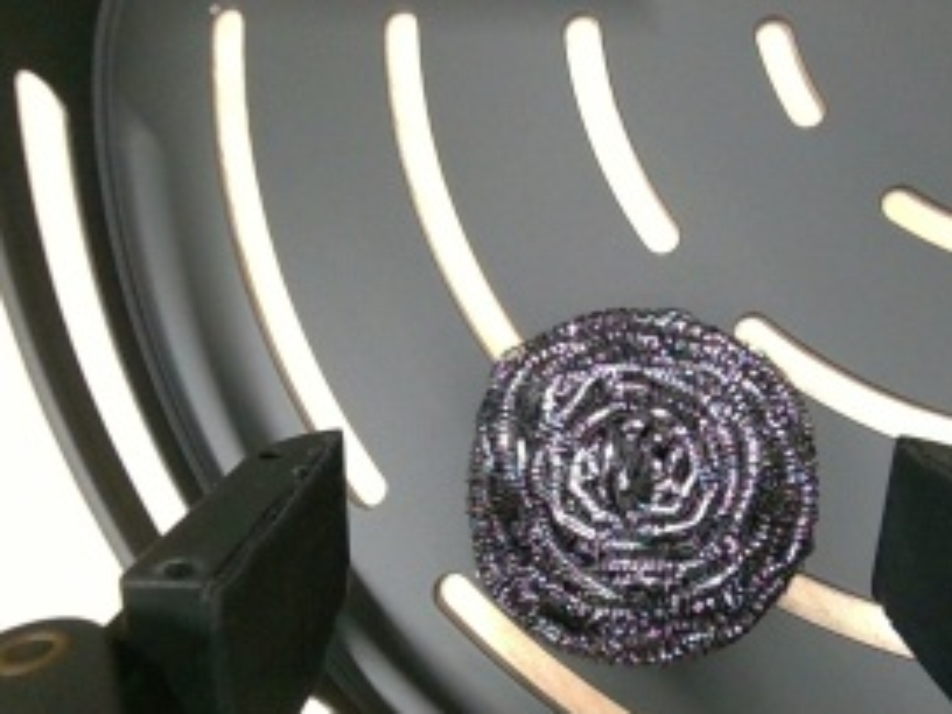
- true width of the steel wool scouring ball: 0.054 m
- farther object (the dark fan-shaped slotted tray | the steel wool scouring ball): the dark fan-shaped slotted tray
